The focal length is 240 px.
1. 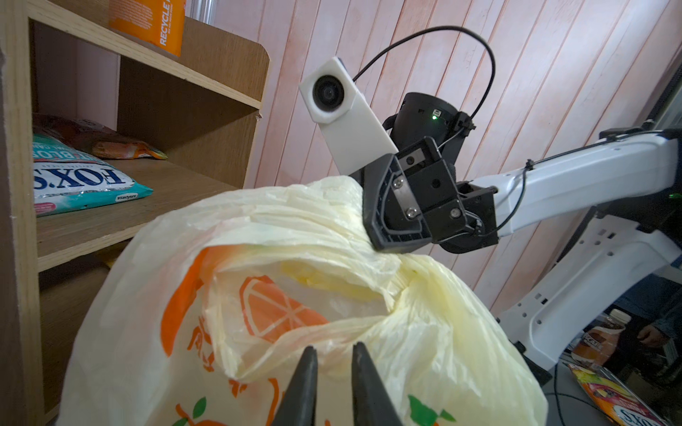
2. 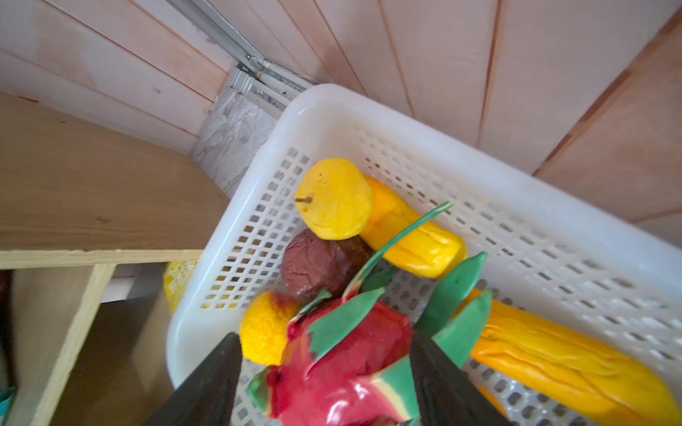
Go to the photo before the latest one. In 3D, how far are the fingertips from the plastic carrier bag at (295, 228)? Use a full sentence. Distance from the claw tips to the plastic carrier bag at (295, 228) is estimated at 2.1 inches.
